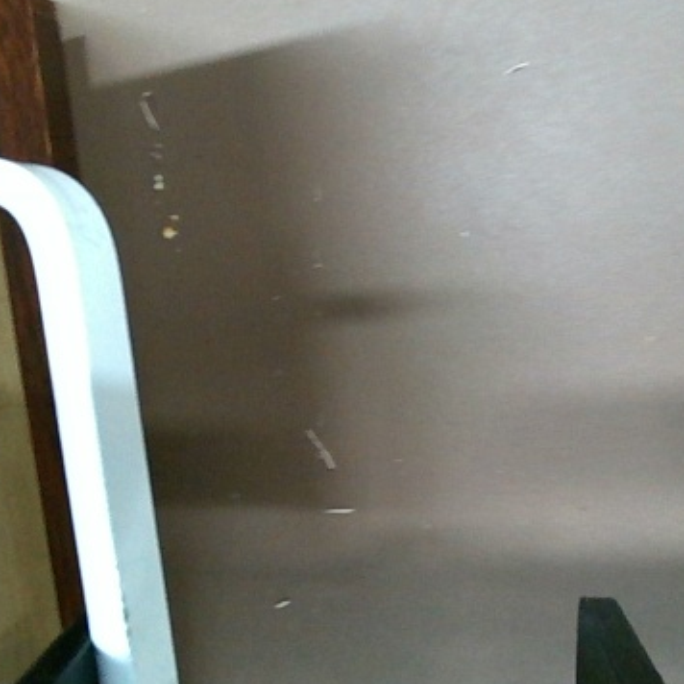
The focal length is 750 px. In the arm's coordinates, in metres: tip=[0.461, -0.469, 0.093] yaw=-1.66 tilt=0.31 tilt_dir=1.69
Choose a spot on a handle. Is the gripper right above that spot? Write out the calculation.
Handle: pixel (97, 442)
Going straight down, the gripper lands at: (464, 467)
Offset right in the image ≈ -0.028 m
Offset up in the image ≈ 0.051 m
Image right, in the arm's axes = (cos(yaw), sin(yaw)) = (cos(-1.66), sin(-1.66)) = (-0.089, -0.996)
Image up, in the arm's axes = (-sin(yaw), cos(yaw)) = (0.996, -0.089)
Move = offset right · image right + offset up · image up = -0.028 · (-0.089, -0.996) + 0.051 · (0.996, -0.089) = (0.053, 0.023) m
Target = tip + move = (0.461, -0.469) + (0.053, 0.023) = (0.514, -0.446) m
Length of the move = √(0.053² + 0.023²) = 0.058 m
Lined up (within 0.02 m)? 0.058 ≥ 0.02, so no
